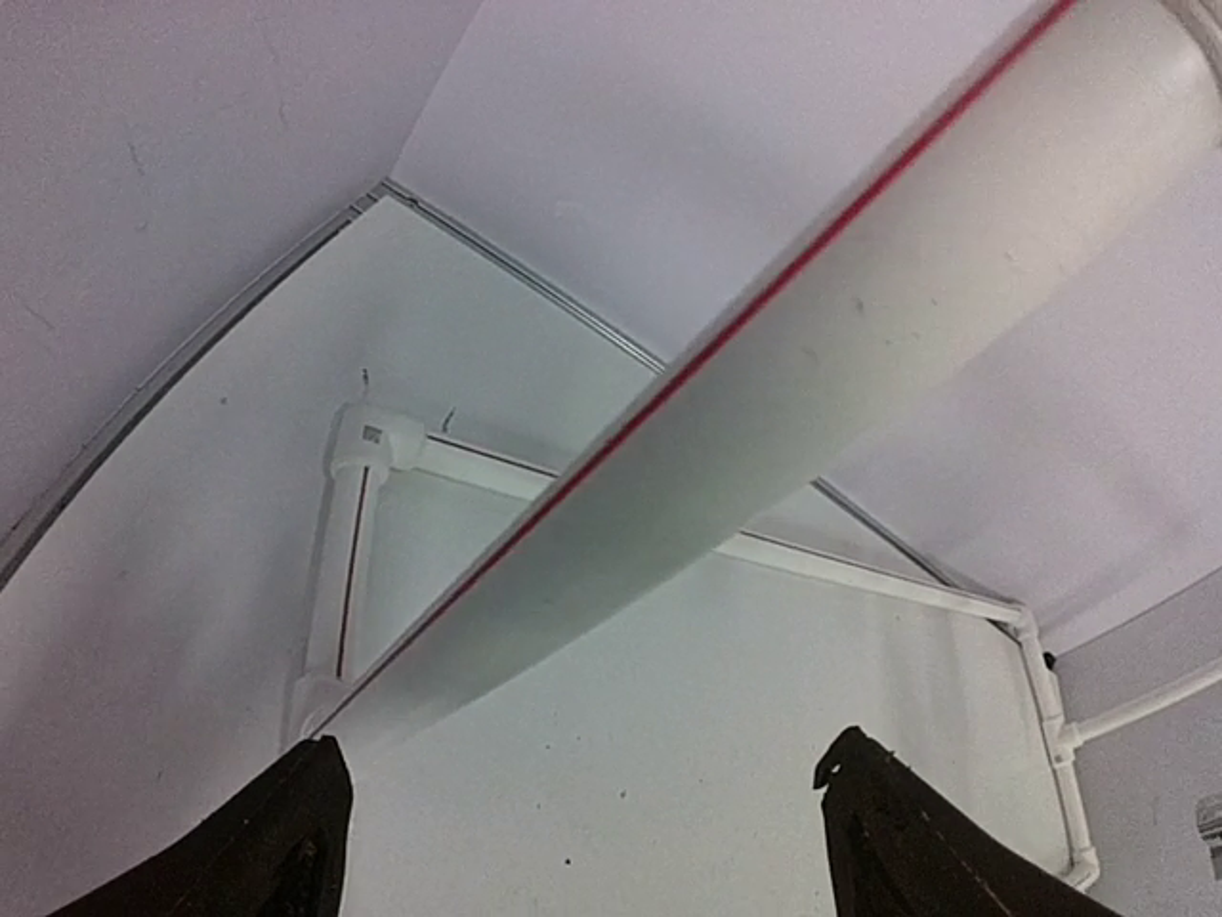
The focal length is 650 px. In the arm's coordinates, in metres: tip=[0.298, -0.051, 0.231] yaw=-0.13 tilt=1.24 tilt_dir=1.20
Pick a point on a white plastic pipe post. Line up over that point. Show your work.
White plastic pipe post: pixel (1100, 106)
Spot straight below the gripper: (300, 840)
Gap right in the picture ≈ -0.007 m (as if seen from straight overhead; perspective puts the point's pixel right of the landing spot)
Gap up in the picture ≈ 0.037 m
Picture right, in the arm's axes = (cos(yaw), sin(yaw)) = (cos(-0.13), sin(-0.13)) = (0.992, -0.130)
Picture up, in the arm's axes = (-sin(yaw), cos(yaw)) = (0.130, 0.992)
Move = gap right × picture right + gap up × picture up = -0.007 × (0.992, -0.130) + 0.037 × (0.130, 0.992) = (-0.002, 0.038) m
Target = tip + move = (0.298, -0.051) + (-0.002, 0.038) = (0.296, -0.013) m
Distance to move = √((-0.002)² + 0.038²) = 0.038 m
Lined up to begin with (within 0.02 m)? 0.038 ≥ 0.02, so no
